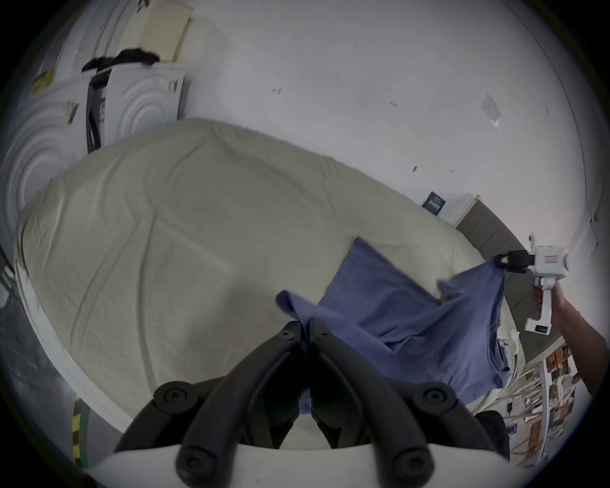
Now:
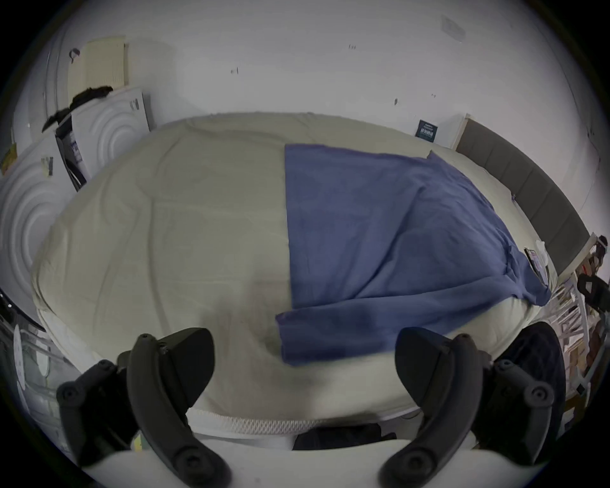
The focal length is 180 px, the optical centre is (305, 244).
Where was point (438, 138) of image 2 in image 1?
[442, 212]
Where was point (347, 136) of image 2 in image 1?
[362, 199]
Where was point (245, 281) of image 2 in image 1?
[235, 352]
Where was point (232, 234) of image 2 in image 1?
[230, 295]
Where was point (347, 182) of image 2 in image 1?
[352, 261]
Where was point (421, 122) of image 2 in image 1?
[432, 194]
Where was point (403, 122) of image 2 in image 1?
[415, 190]
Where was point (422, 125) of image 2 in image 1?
[431, 197]
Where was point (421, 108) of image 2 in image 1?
[436, 180]
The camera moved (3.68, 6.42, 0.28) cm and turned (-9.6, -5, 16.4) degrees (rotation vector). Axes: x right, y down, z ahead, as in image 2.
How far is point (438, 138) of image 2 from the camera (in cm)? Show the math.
In image 1: (442, 212)
Lens distortion: too large to triangulate
Depth ≈ 96.3 cm
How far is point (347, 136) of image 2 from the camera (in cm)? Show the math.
In image 1: (362, 199)
Lens distortion: too large to triangulate
Depth ≈ 54.5 cm
